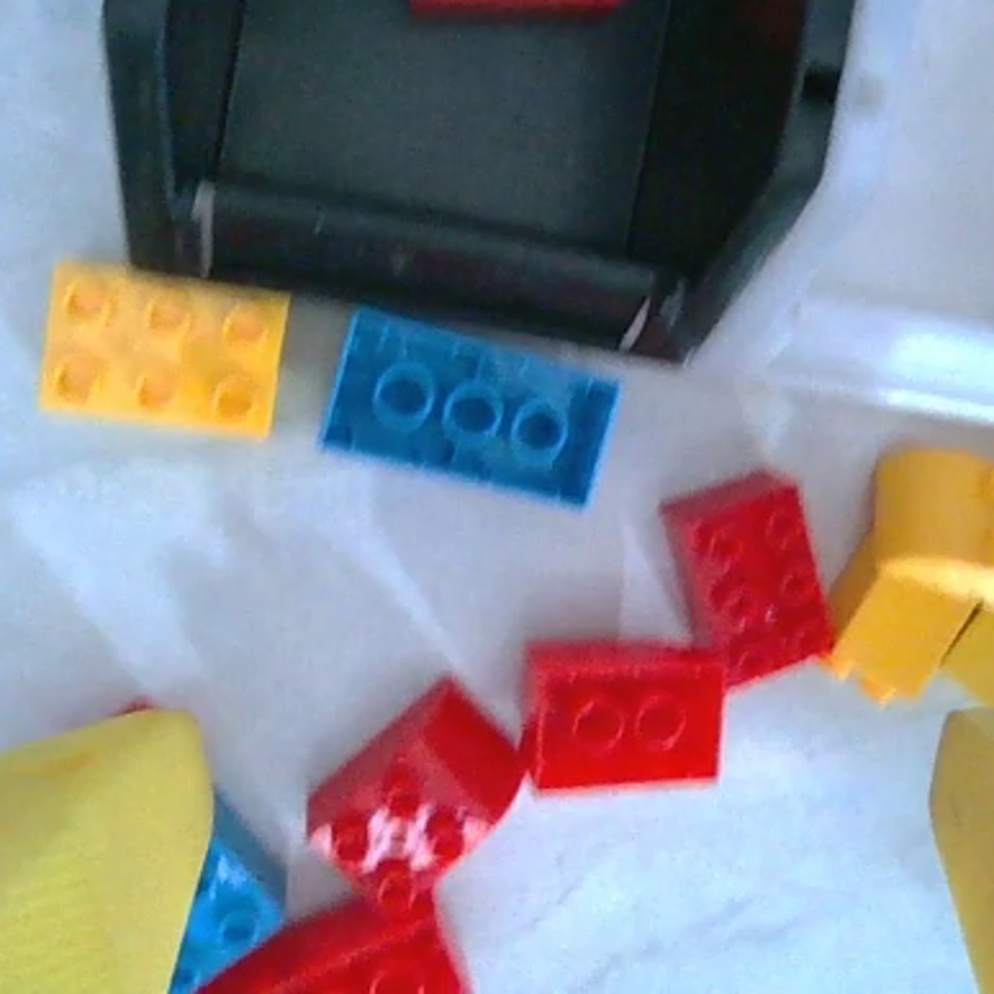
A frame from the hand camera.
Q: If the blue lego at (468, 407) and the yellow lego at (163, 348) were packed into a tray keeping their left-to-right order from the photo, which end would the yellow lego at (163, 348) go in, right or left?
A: Left
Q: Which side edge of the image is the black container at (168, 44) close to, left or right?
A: Left
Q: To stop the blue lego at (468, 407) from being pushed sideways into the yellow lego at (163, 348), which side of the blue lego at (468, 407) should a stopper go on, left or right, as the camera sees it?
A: Left
